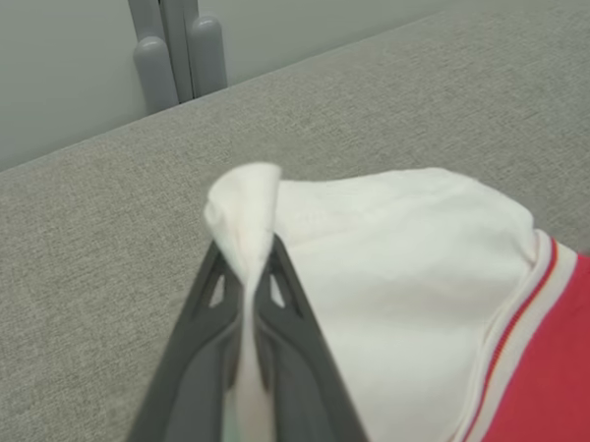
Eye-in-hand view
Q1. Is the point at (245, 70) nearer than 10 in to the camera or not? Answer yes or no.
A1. no

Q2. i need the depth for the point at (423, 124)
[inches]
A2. around 10.3 in

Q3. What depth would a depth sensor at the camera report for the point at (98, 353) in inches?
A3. around 6.9 in

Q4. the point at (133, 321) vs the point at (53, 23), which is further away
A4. the point at (53, 23)

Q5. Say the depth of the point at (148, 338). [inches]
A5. around 7.1 in

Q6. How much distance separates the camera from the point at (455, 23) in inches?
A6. around 13.4 in

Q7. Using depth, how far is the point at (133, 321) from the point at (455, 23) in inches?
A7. around 11.5 in

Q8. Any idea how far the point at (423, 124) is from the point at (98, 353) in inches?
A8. around 7.6 in

